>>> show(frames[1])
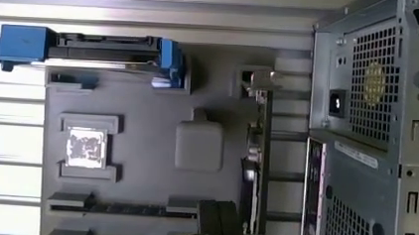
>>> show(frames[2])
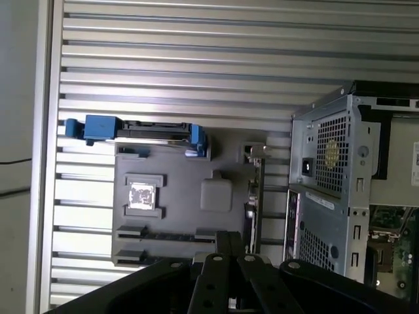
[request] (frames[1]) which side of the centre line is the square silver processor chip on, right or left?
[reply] Left
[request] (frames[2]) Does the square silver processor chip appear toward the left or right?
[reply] Left
